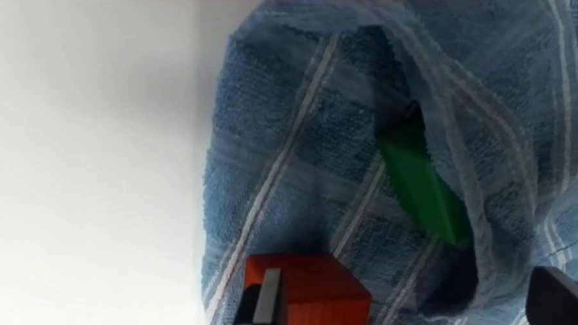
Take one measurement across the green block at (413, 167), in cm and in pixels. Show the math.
True size ≈ 6.4 cm
Edge pixels: (394, 126), (450, 243)
Size in pixels = √((450 - 394)² + (243 - 126)²) = 130 px
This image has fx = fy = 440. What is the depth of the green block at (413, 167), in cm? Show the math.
Depth = focal length × true size / size in pixels = 440 × 6.4 / 130 = 21.7 cm
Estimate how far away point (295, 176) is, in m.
0.221
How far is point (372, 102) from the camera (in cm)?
22.0
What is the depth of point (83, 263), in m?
0.209
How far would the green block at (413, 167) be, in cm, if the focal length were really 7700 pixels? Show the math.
Depth = focal length × true size / size in pixels = 7700 × 6.4 / 130 = 379.1 cm
